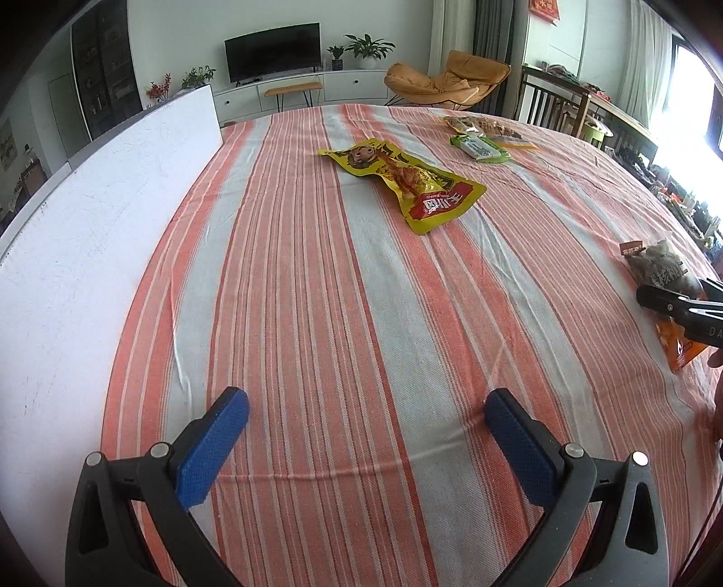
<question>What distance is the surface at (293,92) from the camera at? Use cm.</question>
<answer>It's about 181.4 centimeters away.</answer>
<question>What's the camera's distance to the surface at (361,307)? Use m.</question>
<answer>It's about 0.137 meters away.</answer>
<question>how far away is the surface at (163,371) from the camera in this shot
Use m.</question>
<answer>Its depth is about 0.114 meters.</answer>
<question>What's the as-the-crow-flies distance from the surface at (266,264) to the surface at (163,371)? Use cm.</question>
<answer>8.6 centimeters or so.</answer>
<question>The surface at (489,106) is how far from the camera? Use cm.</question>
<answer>174.3 centimeters.</answer>
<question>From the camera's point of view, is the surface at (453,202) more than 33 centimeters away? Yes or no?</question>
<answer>No.</answer>
